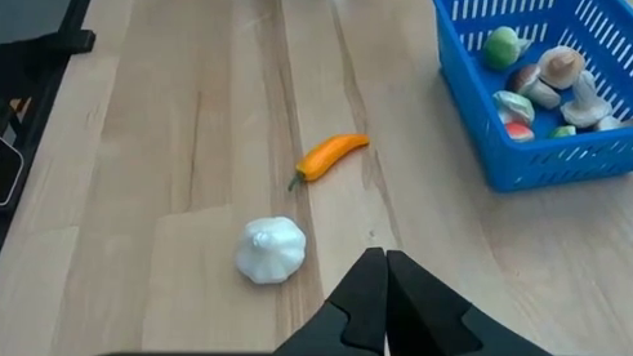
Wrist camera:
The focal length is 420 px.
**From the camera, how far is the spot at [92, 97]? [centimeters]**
33.6 centimeters

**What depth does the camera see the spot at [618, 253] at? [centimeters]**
21.0 centimeters

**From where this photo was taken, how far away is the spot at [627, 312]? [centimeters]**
19.1 centimeters

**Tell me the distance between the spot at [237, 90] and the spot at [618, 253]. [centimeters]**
26.8 centimeters

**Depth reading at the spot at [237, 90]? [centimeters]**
32.3 centimeters

